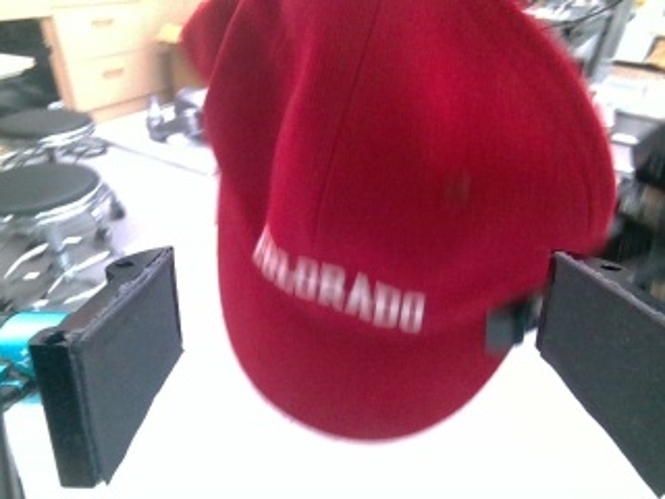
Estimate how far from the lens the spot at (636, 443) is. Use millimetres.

Roughly 74 millimetres

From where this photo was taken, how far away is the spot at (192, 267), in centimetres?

Roughly 53.5 centimetres

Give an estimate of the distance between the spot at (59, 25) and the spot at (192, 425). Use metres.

Roughly 2.696 metres

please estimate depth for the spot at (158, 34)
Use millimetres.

Roughly 2790 millimetres

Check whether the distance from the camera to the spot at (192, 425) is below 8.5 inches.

No

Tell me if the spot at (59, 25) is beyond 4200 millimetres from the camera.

No

